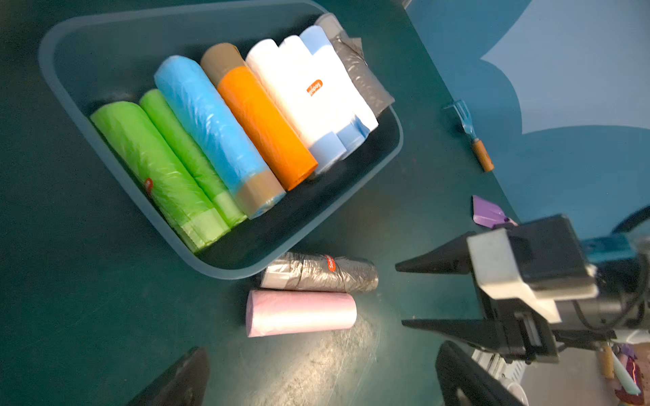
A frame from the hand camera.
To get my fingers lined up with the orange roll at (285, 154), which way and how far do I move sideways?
left: 3.6 cm
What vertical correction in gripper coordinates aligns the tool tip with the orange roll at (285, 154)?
up: 3.8 cm
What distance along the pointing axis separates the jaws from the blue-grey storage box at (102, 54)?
approximately 17.8 cm
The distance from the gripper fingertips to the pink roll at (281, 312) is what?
approximately 15.5 cm
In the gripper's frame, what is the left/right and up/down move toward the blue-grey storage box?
left: 19.2 cm / up: 12.0 cm
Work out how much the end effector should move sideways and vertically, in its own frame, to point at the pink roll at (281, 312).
left: 4.1 cm / down: 10.2 cm
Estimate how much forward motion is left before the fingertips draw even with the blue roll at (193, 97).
approximately 16.5 cm
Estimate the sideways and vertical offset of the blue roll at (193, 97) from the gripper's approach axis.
left: 11.4 cm / up: 8.7 cm
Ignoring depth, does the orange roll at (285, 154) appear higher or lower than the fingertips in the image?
higher
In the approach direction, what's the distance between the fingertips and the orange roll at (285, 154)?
approximately 17.4 cm
